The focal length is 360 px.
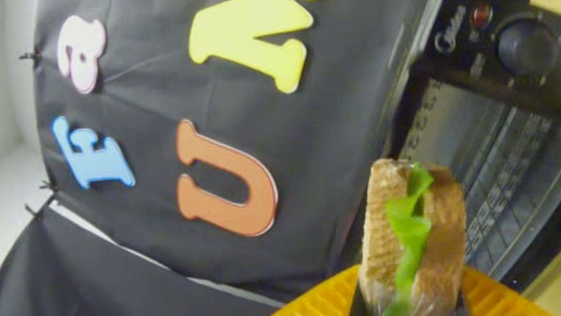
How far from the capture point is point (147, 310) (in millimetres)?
910

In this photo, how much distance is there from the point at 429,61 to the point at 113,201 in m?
1.153

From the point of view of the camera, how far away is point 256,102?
0.782 metres

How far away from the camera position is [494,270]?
291 millimetres

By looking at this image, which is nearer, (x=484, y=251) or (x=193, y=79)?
(x=484, y=251)

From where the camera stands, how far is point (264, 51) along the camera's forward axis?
71.8 cm

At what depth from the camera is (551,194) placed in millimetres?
226

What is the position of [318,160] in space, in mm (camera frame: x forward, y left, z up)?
(794, -86, -7)

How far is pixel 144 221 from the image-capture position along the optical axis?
1.075 meters

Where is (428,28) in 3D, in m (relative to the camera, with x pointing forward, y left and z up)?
(0.167, -0.078, 0.081)

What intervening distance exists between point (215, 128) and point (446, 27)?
0.726 metres

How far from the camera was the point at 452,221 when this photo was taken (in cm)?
10.5

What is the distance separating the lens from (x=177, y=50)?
0.793m

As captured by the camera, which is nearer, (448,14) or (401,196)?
(401,196)

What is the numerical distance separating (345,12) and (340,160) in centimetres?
35.8

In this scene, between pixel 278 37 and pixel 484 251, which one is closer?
pixel 484 251

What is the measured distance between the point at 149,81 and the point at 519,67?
86.5cm

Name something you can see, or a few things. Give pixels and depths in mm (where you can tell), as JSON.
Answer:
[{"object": "sandwich", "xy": [413, 250], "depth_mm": 106}, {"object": "open electric oven", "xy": [522, 135]}]
